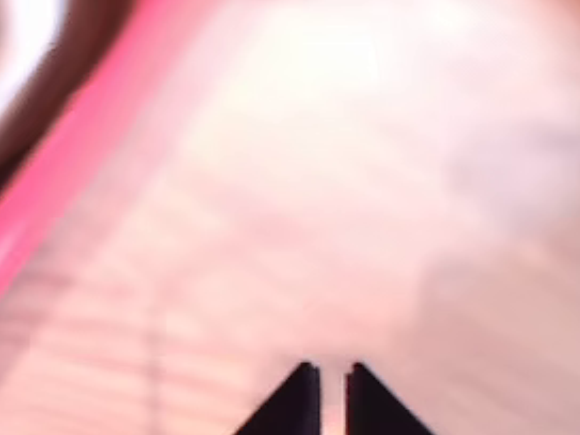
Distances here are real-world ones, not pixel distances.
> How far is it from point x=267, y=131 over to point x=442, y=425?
11.9 cm
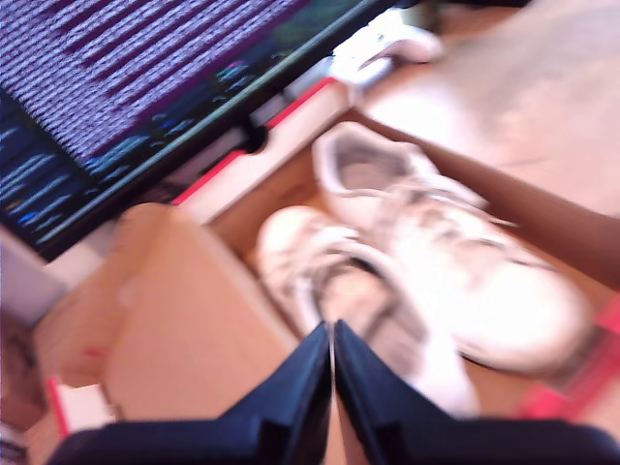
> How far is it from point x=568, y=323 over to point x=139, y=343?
36.3 cm
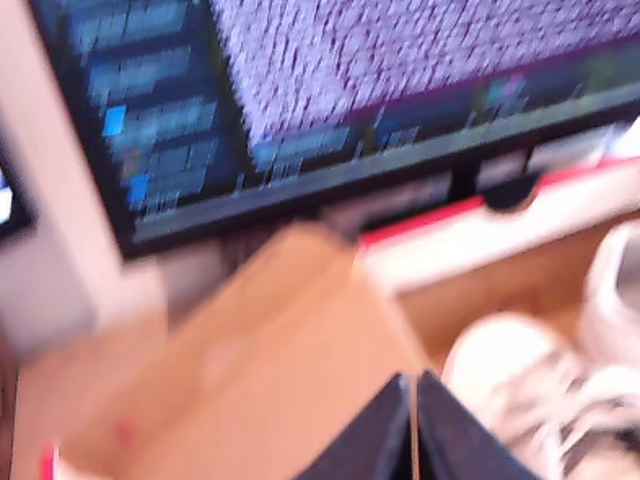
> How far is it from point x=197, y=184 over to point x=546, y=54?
24.4 cm
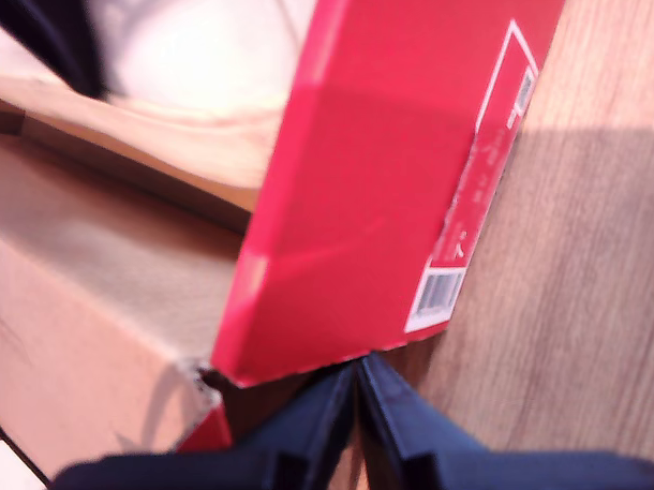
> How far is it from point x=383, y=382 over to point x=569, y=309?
8.2 cm
